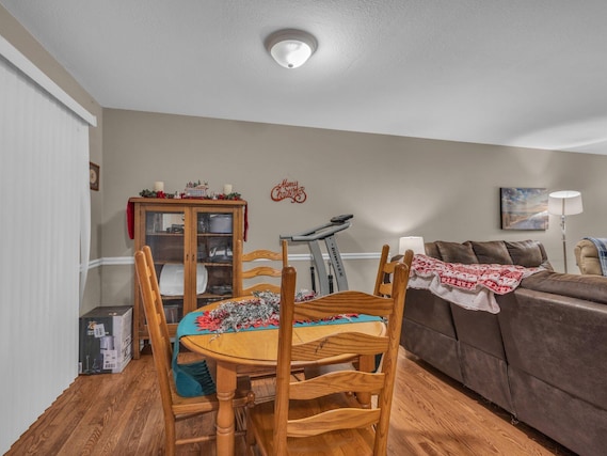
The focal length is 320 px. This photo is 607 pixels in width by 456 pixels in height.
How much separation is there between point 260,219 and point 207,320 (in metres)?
2.16

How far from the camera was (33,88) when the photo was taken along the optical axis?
1.82 metres

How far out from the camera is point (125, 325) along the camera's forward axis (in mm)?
2599

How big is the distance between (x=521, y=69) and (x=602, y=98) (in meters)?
1.26

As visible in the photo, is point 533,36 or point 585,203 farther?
point 585,203

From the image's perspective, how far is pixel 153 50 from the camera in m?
2.14

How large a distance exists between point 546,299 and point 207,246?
8.41ft

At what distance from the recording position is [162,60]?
2268 millimetres

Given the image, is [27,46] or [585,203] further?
[585,203]

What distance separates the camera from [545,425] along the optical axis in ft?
5.70

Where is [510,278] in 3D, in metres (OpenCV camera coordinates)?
(1.15, 0.28, 1.85)

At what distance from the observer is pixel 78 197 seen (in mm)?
2316

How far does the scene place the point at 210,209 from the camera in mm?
2987

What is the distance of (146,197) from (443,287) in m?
2.56

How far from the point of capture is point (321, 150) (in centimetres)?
387

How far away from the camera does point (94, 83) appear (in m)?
2.61

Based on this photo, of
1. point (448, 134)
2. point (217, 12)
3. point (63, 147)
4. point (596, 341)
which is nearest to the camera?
point (596, 341)

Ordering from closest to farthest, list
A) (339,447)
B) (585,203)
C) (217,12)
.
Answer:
(339,447) < (217,12) < (585,203)

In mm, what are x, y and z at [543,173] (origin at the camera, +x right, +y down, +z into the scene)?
(3575, -815, 4975)

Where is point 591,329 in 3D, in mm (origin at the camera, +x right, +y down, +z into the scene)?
(1265, 446, 1478)

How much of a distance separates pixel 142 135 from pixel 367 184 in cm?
263

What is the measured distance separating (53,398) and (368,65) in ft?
10.4

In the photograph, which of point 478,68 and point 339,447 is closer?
point 339,447
